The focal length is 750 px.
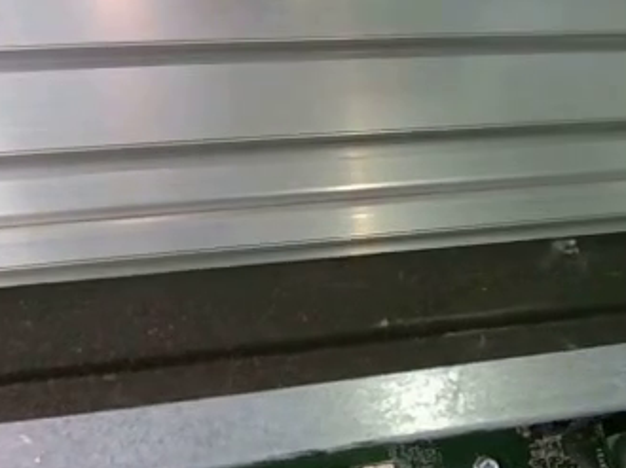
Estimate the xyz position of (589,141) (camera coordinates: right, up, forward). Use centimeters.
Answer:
(10.9, 3.6, 30.9)

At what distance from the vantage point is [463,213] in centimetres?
28.4

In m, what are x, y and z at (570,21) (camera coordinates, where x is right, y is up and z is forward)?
(0.105, 0.087, 0.326)

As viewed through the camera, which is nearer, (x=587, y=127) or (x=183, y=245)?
(x=183, y=245)

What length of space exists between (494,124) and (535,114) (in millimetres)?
19

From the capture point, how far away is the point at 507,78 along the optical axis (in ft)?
1.013

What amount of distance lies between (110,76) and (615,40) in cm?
20.8

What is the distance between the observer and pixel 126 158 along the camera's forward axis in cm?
25.9

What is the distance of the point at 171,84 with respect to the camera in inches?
10.70

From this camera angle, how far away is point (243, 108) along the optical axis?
0.276 m

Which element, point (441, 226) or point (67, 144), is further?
point (441, 226)

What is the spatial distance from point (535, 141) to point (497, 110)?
0.019 meters

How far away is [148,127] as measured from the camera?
0.867ft

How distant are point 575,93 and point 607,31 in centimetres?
3.6

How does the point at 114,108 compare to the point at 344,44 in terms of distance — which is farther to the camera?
the point at 344,44

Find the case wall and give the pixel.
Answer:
[222, 432]

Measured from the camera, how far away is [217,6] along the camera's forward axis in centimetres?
28.6

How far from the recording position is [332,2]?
299 millimetres
